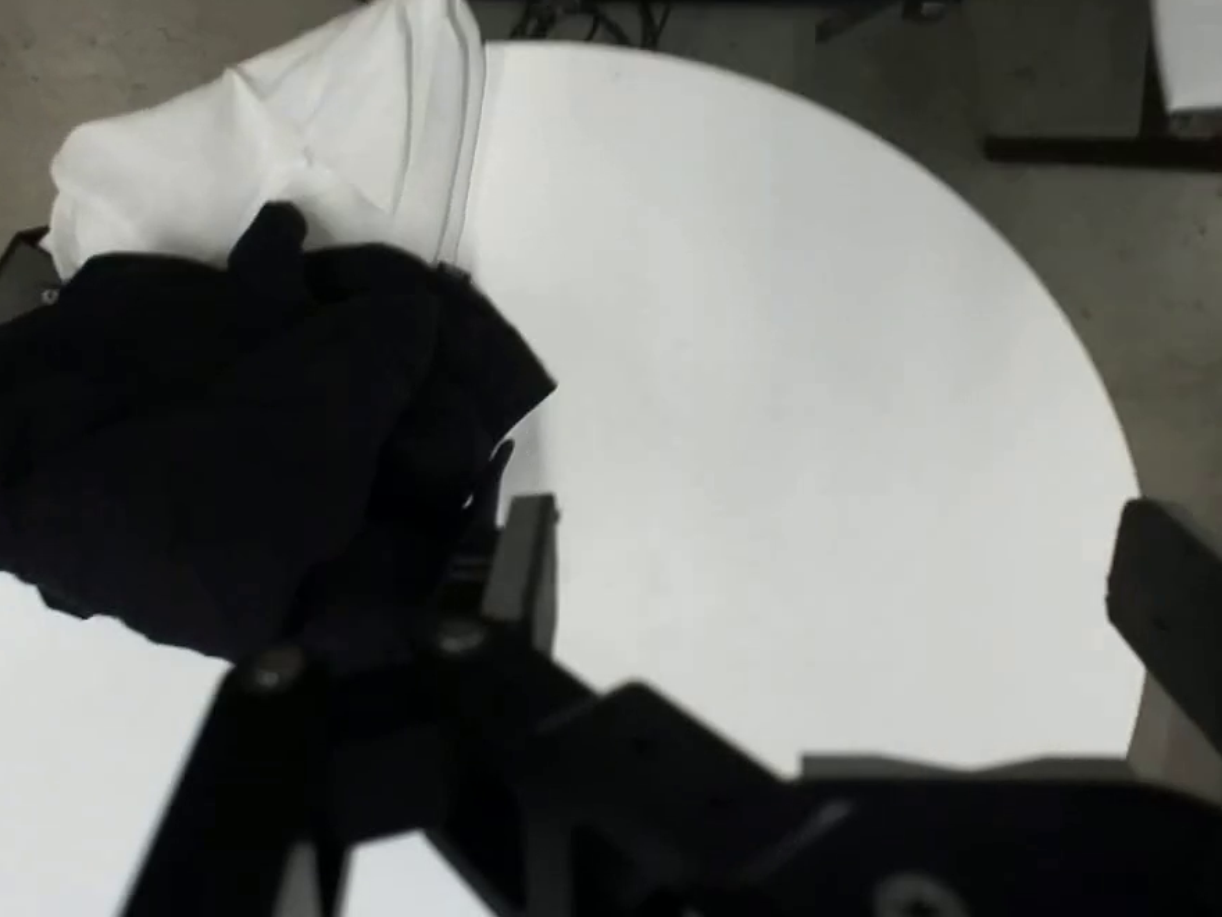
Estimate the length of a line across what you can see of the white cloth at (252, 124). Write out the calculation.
Actual span: about 25.0 cm
Endpoints: (70, 132), (480, 115)
Span in the image = sqrt((480 - 70)^2 + (132 - 115)^2) = 410 px
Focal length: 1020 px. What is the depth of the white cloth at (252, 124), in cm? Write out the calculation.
Depth = focal length * actual span / span in the image = 1020 * 25.0 / 410 = 62.2 cm
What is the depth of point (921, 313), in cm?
65.1
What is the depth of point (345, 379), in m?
0.48
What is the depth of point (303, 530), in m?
0.43
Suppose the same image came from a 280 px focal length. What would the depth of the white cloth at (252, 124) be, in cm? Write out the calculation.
Depth = focal length * actual span / span in the image = 280 * 25.0 / 410 = 17.1 cm
